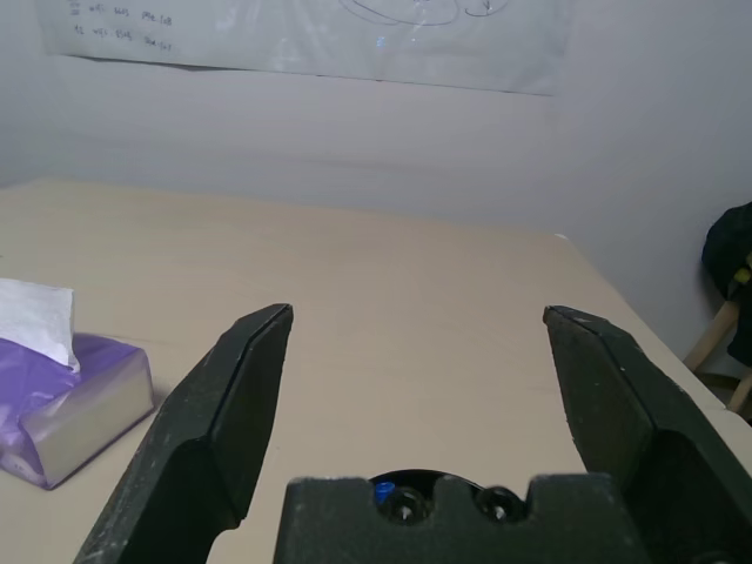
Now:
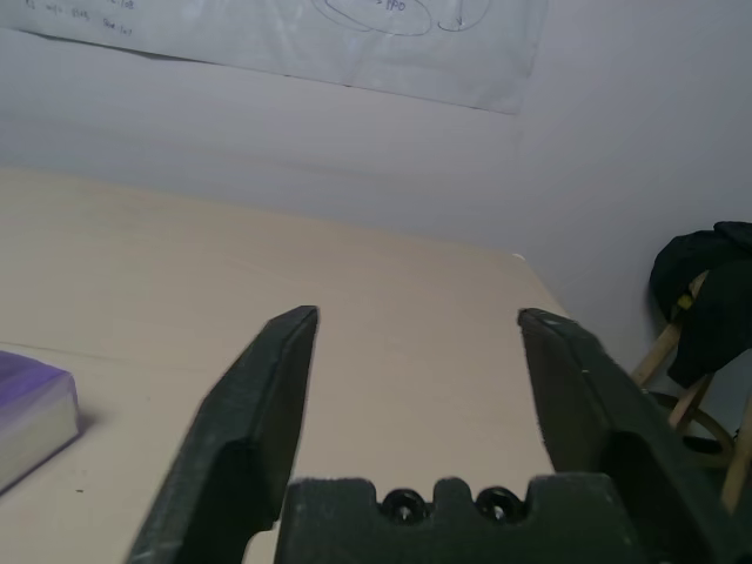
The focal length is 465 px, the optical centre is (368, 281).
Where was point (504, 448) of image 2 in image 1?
[554, 414]
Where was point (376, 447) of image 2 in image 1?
[427, 415]
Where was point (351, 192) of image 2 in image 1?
[388, 185]
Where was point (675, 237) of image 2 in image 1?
[728, 210]
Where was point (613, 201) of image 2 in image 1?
[658, 176]
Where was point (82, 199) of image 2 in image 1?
[136, 205]
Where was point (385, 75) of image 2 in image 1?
[416, 67]
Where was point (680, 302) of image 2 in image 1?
[737, 277]
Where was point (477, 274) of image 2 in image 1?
[518, 255]
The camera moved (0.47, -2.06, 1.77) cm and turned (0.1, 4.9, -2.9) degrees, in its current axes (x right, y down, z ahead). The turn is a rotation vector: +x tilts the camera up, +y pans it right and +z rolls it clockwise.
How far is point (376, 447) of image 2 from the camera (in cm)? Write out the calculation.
Same point in image 1: (427, 415)
Lens distortion: small
Corrected for the turn = (427, 415) rotated by (-0.1, -4.9, 2.9) degrees = (380, 417)
Disparity in y = 417 − 447 = -30 px
Pixels from centre = 417 − 281 = 136 px
Depth = (focal length × move down − pixels from centre × move ahead) / disparity = (465 × (-2.06) − 136 × 1.77) / (-30) = (-957.9 − 240.72) / (-30) = -1198.62 / (-30) = 40.0 cm
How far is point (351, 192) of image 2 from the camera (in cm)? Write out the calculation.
Same point in image 1: (388, 185)
Lens distortion: small
Corrected for the turn = (388, 185) rotated by (-0.1, -4.9, 2.9) degrees = (353, 186)
Disparity in y = 186 − 192 = -6 px, too small to triangulate
Estimated depth ≈ 139.2 cm
